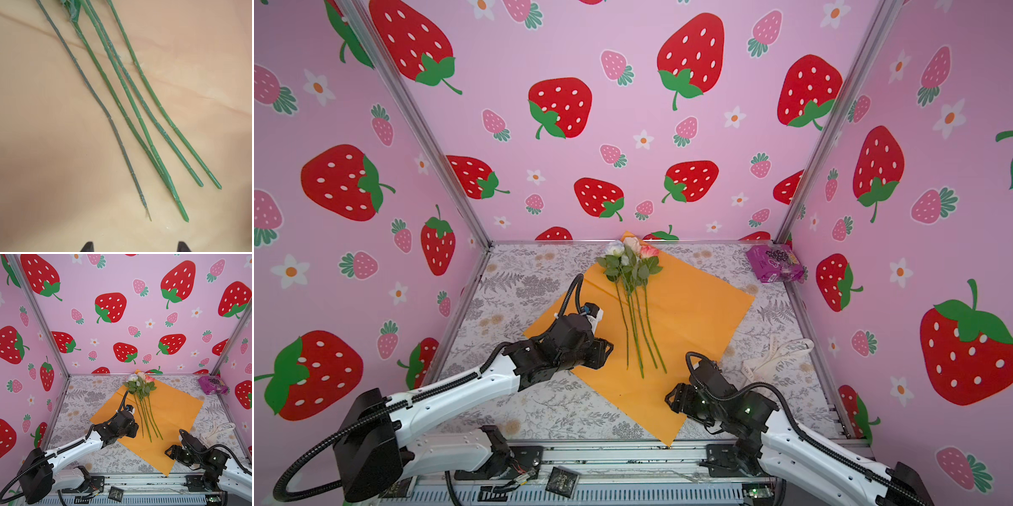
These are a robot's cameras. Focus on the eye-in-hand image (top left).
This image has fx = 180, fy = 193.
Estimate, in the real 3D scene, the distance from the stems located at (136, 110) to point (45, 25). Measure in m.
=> 0.16 meters
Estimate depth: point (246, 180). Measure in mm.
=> 263 millimeters
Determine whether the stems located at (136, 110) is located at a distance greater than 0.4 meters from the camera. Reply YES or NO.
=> NO
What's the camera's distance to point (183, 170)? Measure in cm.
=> 24 centimeters
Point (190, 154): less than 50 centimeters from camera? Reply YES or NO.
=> YES
